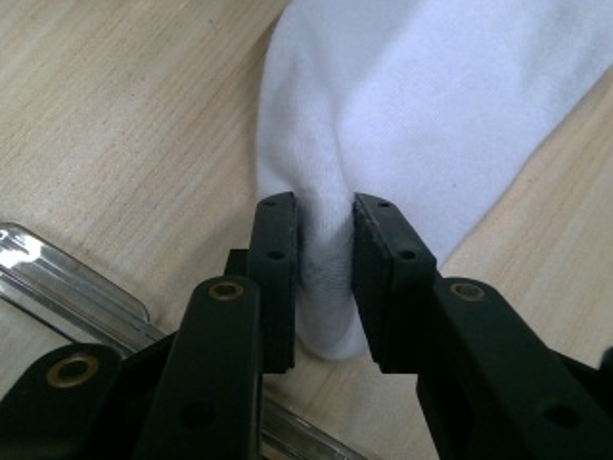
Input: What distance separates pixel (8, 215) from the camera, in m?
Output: 0.103 metres
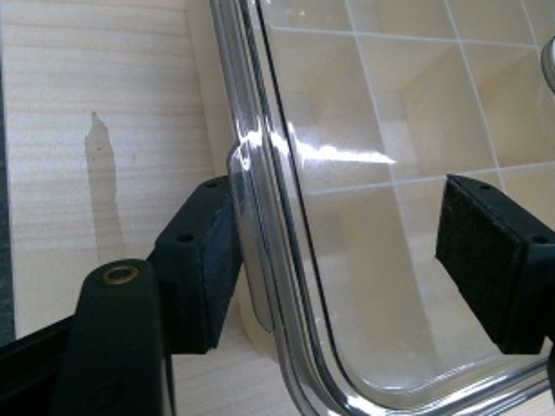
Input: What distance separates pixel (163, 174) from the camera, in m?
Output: 0.171 metres
